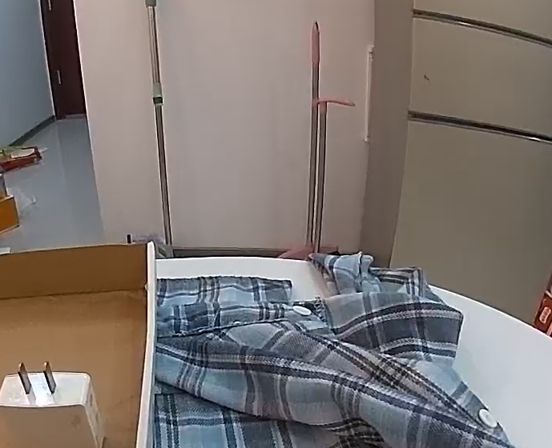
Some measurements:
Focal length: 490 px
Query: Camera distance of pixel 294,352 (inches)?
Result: Approx. 10.6 in
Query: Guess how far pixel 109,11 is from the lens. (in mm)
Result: Approx. 1440 mm
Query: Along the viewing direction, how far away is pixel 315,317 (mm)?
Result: Approx. 319 mm
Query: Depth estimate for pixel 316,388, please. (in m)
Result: Approx. 0.231 m
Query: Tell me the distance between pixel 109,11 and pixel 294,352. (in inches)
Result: Approx. 59.1 in
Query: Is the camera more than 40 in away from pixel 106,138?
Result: Yes
